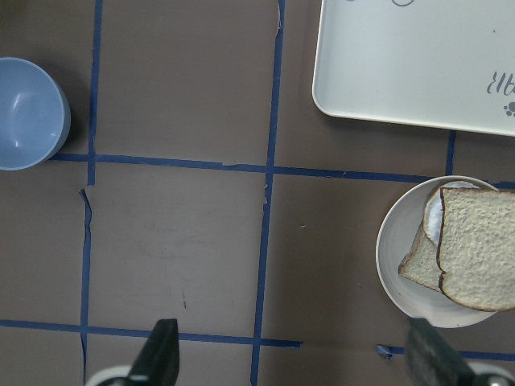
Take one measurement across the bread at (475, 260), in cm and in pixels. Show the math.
Actual size ≈ 14.6 cm
Endpoints: (475, 190), (475, 309)
Apparent size = 309 - 190 = 119 px
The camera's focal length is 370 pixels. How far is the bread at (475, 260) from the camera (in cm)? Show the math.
Depth = focal length × actual size / apparent size = 370 × 14.6 / 119 = 45.4 cm
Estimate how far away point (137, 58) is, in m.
0.497
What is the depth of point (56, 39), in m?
0.496
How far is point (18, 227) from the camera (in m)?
0.511
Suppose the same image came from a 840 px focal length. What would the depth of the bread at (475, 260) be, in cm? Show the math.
Depth = focal length × actual size / apparent size = 840 × 14.6 / 119 = 103.1 cm
